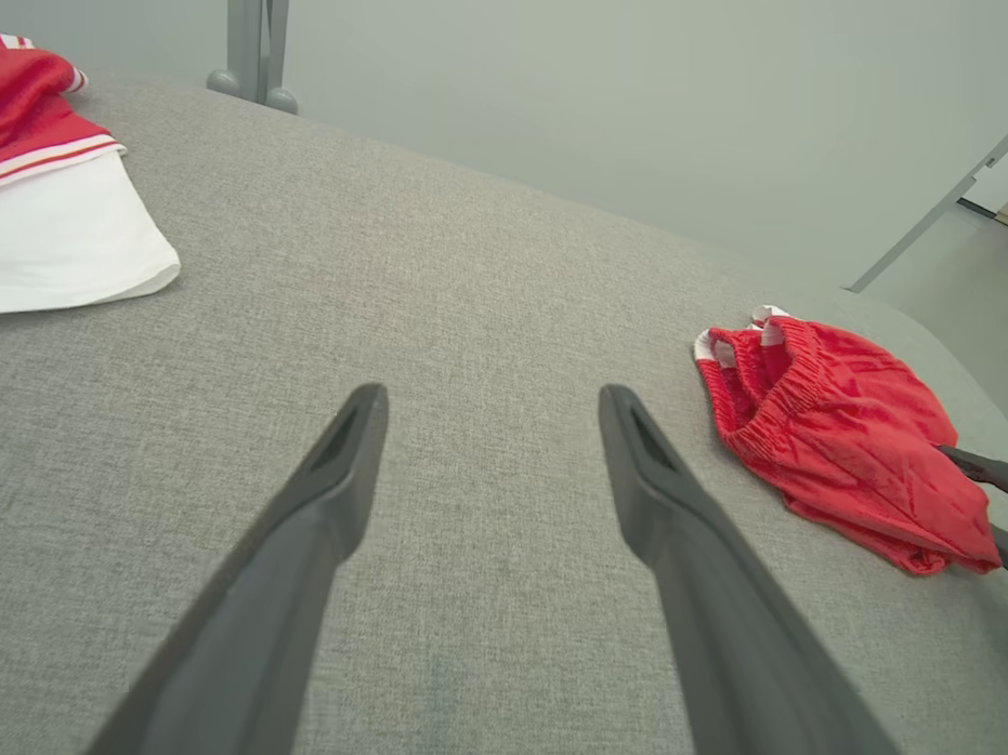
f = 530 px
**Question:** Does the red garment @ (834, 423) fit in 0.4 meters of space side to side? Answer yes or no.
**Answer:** yes

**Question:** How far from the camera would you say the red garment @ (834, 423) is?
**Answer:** about 0.26 meters

